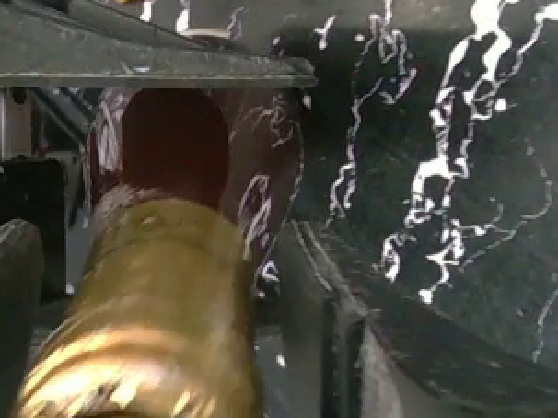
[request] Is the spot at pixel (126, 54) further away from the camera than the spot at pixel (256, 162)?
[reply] No
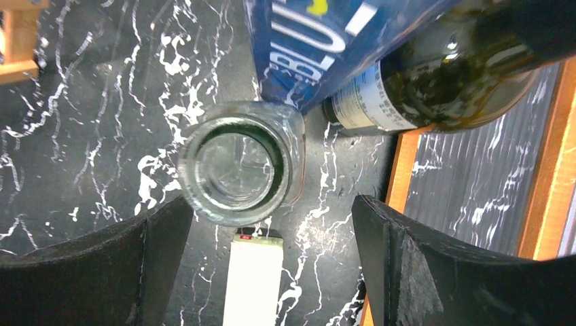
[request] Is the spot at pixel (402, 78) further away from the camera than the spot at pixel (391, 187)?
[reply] No
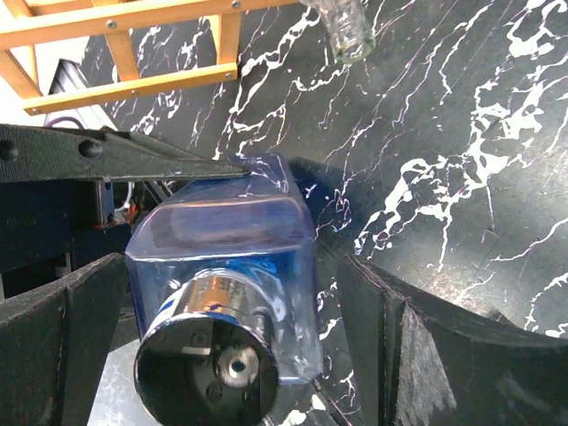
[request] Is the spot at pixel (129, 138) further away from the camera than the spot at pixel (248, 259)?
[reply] Yes
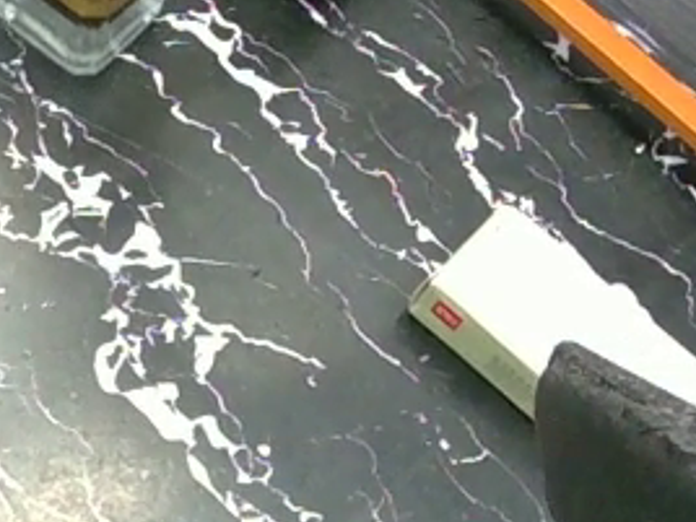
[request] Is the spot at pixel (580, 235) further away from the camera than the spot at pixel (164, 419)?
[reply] Yes
